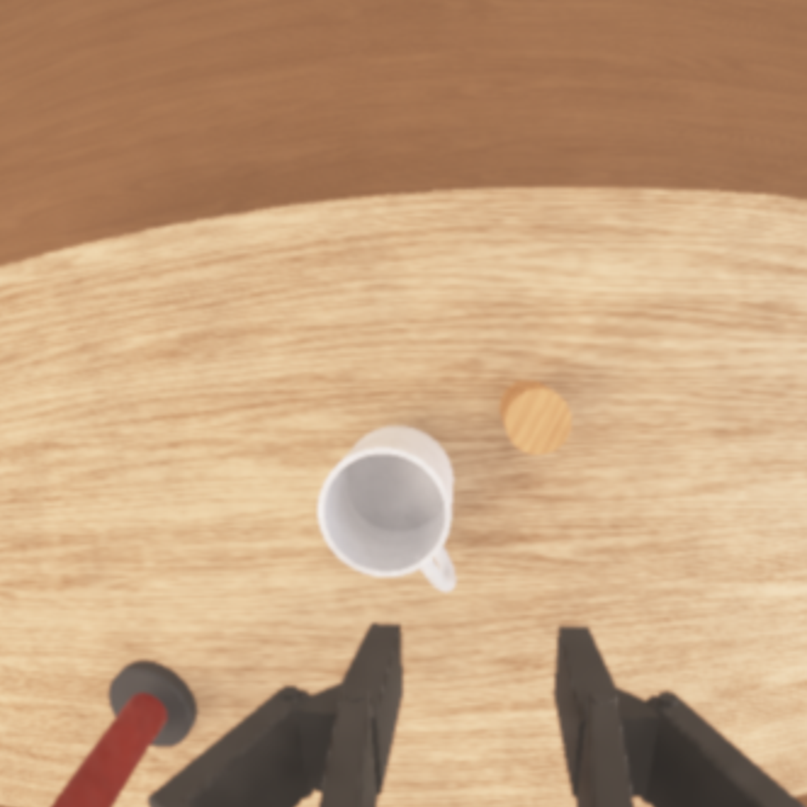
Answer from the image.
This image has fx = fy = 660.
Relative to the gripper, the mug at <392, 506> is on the left.
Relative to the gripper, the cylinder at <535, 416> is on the right.
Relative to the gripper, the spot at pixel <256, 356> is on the left.
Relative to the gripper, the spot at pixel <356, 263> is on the left.
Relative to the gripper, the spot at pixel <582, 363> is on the right.
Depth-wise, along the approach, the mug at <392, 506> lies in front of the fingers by 32.8 cm.
